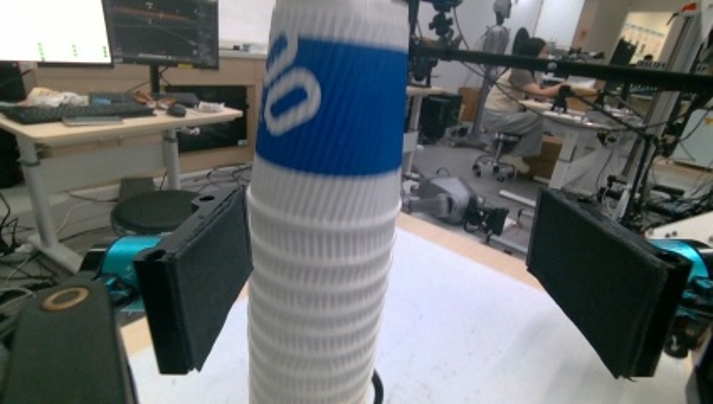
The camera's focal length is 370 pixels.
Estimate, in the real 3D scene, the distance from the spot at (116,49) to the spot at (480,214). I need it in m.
about 1.94 m
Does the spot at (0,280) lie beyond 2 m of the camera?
no
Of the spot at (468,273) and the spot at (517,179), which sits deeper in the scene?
the spot at (517,179)
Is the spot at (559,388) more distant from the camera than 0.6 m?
no
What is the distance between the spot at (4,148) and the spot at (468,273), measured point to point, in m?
about 2.63 m
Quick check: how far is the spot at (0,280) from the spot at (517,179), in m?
about 3.47 m
